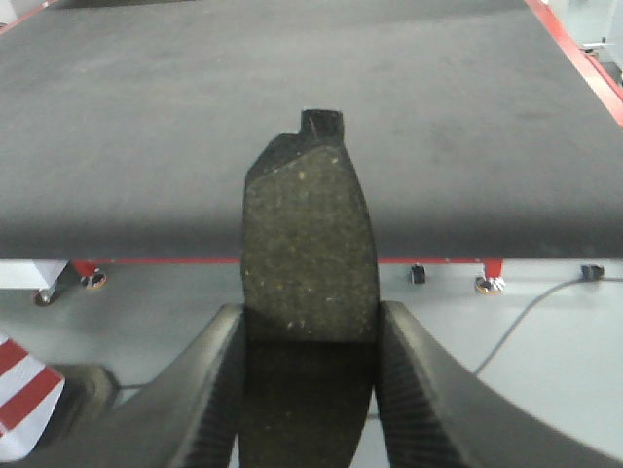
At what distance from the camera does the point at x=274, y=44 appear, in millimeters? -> approximately 908mm
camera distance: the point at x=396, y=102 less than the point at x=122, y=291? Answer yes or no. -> yes
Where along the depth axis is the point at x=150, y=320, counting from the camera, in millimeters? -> approximately 1576mm
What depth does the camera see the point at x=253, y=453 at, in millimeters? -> approximately 125mm
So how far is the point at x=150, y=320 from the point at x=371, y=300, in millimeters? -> approximately 1582mm
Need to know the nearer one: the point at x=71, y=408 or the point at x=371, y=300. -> the point at x=371, y=300
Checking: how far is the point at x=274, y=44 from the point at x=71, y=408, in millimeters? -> approximately 1061mm
